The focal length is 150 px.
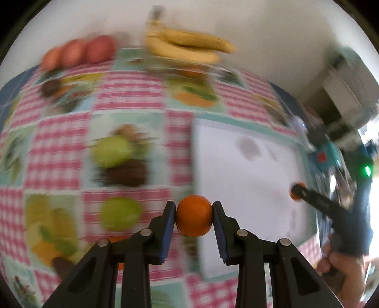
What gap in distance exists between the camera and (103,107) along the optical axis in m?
0.189

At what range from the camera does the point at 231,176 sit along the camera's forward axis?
0.220 m

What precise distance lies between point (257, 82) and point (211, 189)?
40.8 cm

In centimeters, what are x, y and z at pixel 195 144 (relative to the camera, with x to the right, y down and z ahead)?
(0.4, -2.9, 18.5)

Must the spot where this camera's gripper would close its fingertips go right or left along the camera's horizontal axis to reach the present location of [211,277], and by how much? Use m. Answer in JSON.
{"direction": "right", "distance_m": 0.024}

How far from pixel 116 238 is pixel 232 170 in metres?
0.193

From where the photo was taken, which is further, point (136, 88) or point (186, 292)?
point (136, 88)

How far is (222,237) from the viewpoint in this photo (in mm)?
81

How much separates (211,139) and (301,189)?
16.1cm

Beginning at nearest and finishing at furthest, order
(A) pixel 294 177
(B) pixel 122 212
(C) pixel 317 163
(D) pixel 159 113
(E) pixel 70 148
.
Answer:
1. (B) pixel 122 212
2. (E) pixel 70 148
3. (D) pixel 159 113
4. (A) pixel 294 177
5. (C) pixel 317 163

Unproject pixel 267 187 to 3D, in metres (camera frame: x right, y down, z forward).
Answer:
(0.138, 0.038, 0.239)

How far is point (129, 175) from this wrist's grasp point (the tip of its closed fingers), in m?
0.076

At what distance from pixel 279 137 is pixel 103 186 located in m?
0.336

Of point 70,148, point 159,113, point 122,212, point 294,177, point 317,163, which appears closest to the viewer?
point 122,212

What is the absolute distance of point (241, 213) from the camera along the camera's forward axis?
8.08 inches

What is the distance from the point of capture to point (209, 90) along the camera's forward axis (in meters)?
0.279

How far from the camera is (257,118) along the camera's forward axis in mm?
290

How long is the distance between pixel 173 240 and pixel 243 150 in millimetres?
185

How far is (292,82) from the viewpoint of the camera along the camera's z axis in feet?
1.421

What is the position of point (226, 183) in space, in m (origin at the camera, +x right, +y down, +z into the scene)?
(0.052, 0.025, 0.213)

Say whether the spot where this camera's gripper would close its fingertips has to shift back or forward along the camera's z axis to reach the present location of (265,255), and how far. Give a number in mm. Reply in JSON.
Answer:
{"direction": "back", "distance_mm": 68}

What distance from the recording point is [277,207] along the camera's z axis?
0.233 metres

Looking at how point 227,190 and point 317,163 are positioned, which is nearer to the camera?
point 227,190

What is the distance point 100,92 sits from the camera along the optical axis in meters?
0.196

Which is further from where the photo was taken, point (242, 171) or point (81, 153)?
point (242, 171)

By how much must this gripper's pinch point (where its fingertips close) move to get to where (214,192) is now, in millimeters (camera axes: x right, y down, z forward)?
(32, 2, 71)

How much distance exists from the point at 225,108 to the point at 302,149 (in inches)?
8.98
